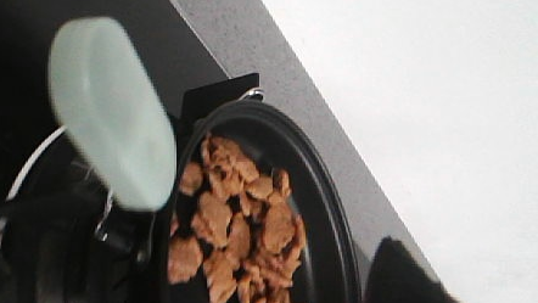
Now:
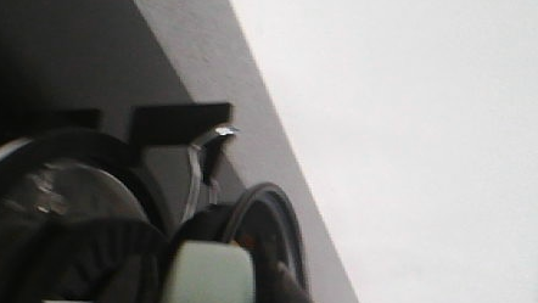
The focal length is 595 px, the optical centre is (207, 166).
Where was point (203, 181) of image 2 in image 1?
moved
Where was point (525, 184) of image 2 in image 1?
out of view
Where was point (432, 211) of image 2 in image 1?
[512, 199]
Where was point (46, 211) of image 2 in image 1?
moved
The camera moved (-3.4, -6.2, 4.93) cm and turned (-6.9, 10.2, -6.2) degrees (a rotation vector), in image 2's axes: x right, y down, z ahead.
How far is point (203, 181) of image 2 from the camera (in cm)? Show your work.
Same point in image 1: it moved, so can't triangulate
Estimated depth: about 24.5 cm
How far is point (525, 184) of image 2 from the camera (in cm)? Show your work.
Same point in image 1: out of view, so can't triangulate
Estimated depth: about 54.2 cm
